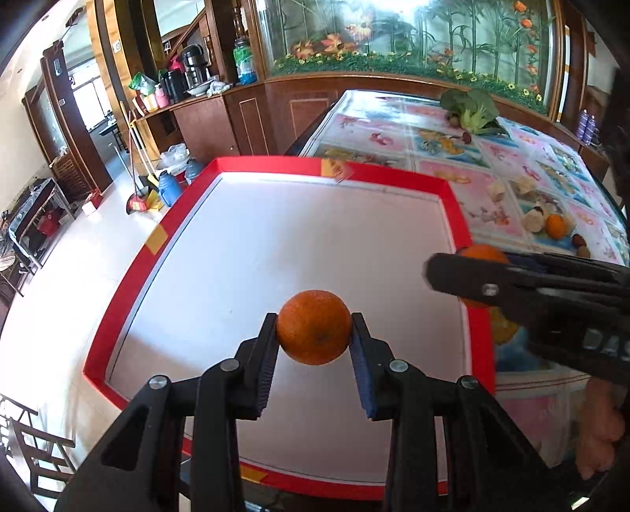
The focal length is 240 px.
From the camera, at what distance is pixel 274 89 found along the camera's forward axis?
1126 mm

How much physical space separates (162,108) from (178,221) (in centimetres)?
159.1

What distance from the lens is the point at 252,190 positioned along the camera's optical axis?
24.5 centimetres

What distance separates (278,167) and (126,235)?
1909 mm

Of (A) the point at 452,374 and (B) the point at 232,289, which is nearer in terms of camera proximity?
(A) the point at 452,374

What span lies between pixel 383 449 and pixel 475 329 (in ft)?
0.32

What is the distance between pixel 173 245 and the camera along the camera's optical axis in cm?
20.1

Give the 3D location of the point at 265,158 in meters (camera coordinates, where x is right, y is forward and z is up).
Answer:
(-0.049, 0.237, 0.107)

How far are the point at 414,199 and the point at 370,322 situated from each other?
0.479 feet

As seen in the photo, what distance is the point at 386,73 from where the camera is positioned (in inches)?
37.63

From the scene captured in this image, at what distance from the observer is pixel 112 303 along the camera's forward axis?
0.467ft

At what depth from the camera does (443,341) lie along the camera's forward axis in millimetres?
136

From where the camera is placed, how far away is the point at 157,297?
0.553 feet

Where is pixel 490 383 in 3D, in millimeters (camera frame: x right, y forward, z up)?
(106, 101, -73)

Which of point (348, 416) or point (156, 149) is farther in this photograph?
point (156, 149)

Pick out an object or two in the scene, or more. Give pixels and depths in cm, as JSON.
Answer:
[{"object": "patterned tablecloth", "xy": [394, 118], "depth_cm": 40.6}, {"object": "red-rimmed tray", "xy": [276, 162], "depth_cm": 23.9}]

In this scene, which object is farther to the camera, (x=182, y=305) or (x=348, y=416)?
(x=182, y=305)

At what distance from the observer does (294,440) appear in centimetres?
10.7
